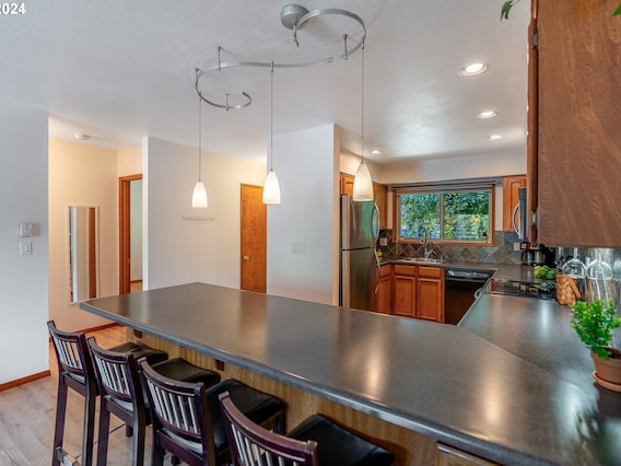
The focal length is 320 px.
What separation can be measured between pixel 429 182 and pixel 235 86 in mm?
3438

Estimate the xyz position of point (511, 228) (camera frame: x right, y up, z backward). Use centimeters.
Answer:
(270, 7, -422)

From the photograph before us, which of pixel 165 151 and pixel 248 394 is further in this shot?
pixel 165 151

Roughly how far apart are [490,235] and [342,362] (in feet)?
14.1

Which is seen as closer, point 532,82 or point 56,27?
point 532,82

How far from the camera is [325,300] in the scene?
333 centimetres

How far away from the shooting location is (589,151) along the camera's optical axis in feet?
2.56

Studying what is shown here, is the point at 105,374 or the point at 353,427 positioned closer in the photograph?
the point at 353,427

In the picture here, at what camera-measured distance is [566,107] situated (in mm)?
804

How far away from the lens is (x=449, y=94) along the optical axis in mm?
2504

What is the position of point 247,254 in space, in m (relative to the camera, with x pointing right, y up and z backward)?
(-0.96, -0.33, -5.05)

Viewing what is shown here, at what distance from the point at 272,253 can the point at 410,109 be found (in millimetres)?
2080

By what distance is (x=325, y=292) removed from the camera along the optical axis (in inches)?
131

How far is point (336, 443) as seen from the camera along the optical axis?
1.12 metres

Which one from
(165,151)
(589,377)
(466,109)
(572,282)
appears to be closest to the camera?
(589,377)

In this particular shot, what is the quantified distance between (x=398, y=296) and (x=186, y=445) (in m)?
3.95

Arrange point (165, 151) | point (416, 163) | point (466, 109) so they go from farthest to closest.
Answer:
point (416, 163) → point (165, 151) → point (466, 109)

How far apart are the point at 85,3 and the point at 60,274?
3.57 metres

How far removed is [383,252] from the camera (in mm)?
5511

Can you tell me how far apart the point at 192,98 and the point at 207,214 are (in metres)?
1.98

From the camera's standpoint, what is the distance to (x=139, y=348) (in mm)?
1959

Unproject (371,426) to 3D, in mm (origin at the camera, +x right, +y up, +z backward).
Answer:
(228, -720, -1197)

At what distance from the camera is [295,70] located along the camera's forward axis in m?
2.16
